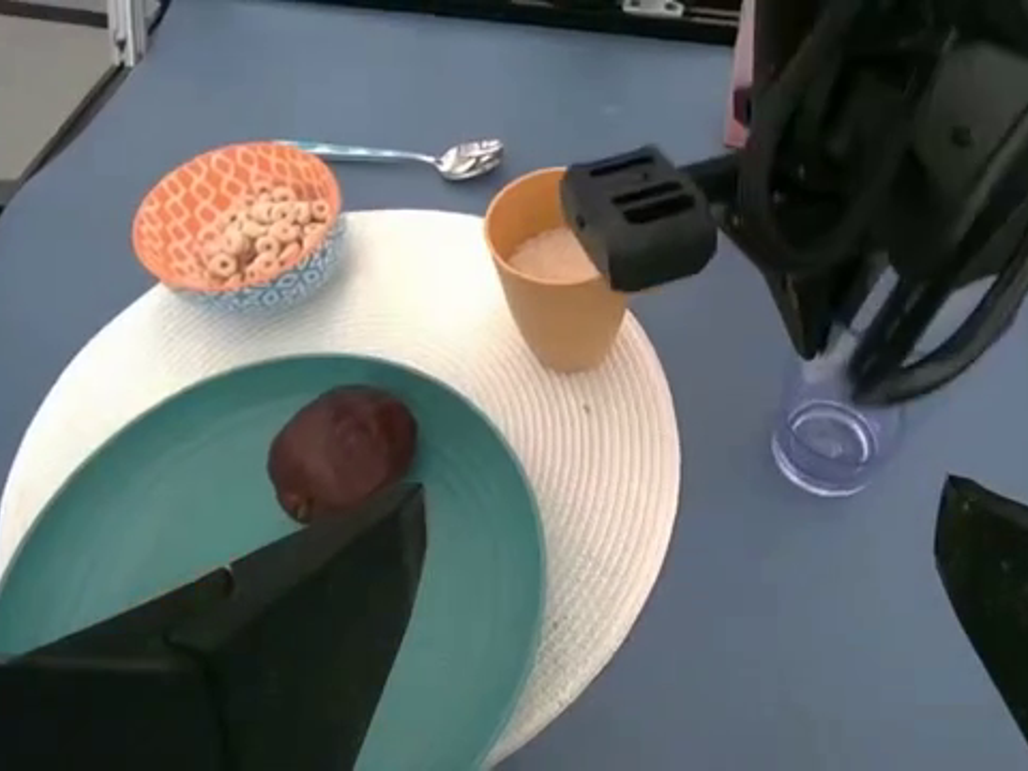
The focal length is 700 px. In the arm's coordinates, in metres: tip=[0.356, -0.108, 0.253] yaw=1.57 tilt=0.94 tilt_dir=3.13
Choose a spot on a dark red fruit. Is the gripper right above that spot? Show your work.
Dark red fruit: pixel (341, 452)
Going straight down, the gripper lands at: (628, 731)
Gap right in the picture ≈ -0.131 m
Gap up in the picture ≈ 0.106 m
Picture right, in the arm's axes = (cos(yaw), sin(yaw)) = (cos(1.57), sin(1.57)) = (0.001, 1.000)
Picture up, in the arm's axes = (-sin(yaw), cos(yaw)) = (-1.000, 0.001)
Move = gap right × picture right + gap up × picture up = -0.131 × (0.001, 1.000) + 0.106 × (-1.000, 0.001) = (-0.106, -0.131) m
Goal = tip + move = (0.356, -0.108) + (-0.106, -0.131) = (0.250, -0.239) m
Distance to move = √((-0.106)² + (-0.131)²) = 0.169 m
Lined up (within 0.02 m)? 0.169 ≥ 0.02, so no
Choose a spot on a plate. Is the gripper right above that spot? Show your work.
Plate: pixel (161, 510)
Going straight down, the gripper lands at: (628, 731)
Gap right in the picture ≈ -0.243 m
Gap up in the picture ≈ 0.102 m
Picture right, in the arm's axes = (cos(yaw), sin(yaw)) = (cos(1.57), sin(1.57)) = (0.001, 1.000)
Picture up, in the arm's axes = (-sin(yaw), cos(yaw)) = (-1.000, 0.001)
Move = gap right × picture right + gap up × picture up = -0.243 × (0.001, 1.000) + 0.102 × (-1.000, 0.001) = (-0.102, -0.243) m
Goal = tip + move = (0.356, -0.108) + (-0.102, -0.243) = (0.254, -0.351) m
Distance to move = √((-0.102)² + (-0.243)²) = 0.264 m
Lined up (within 0.02 m)? 0.264 ≥ 0.02, so no
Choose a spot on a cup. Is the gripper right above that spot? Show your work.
Cup: pixel (566, 311)
Going straight down, the gripper lands at: (628, 731)
Gap right in the picture ≈ -0.031 m
Gap up in the picture ≈ 0.179 m
Picture right, in the arm's axes = (cos(yaw), sin(yaw)) = (cos(1.57), sin(1.57)) = (0.001, 1.000)
Picture up, in the arm's axes = (-sin(yaw), cos(yaw)) = (-1.000, 0.001)
Move = gap right × picture right + gap up × picture up = -0.031 × (0.001, 1.000) + 0.179 × (-1.000, 0.001) = (-0.179, -0.031) m
Goal = tip + move = (0.356, -0.108) + (-0.179, -0.031) = (0.177, -0.139) m
Distance to move = √((-0.179)² + (-0.031)²) = 0.182 m
Lined up (within 0.02 m)? 0.182 ≥ 0.02, so no
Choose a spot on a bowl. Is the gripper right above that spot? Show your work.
Bowl: pixel (208, 191)
Going straight down, the gripper lands at: (628, 731)
Gap right in the picture ≈ -0.263 m
Gap up in the picture ≈ 0.303 m
Picture right, in the arm's axes = (cos(yaw), sin(yaw)) = (cos(1.57), sin(1.57)) = (0.001, 1.000)
Picture up, in the arm's axes = (-sin(yaw), cos(yaw)) = (-1.000, 0.001)
Move = gap right × picture right + gap up × picture up = -0.263 × (0.001, 1.000) + 0.303 × (-1.000, 0.001) = (-0.303, -0.263) m
Goal = tip + move = (0.356, -0.108) + (-0.303, -0.263) = (0.053, -0.371) m
Distance to move = √((-0.303)² + (-0.263)²) = 0.401 m
Lined up (within 0.02 m)? 0.401 ≥ 0.02, so no
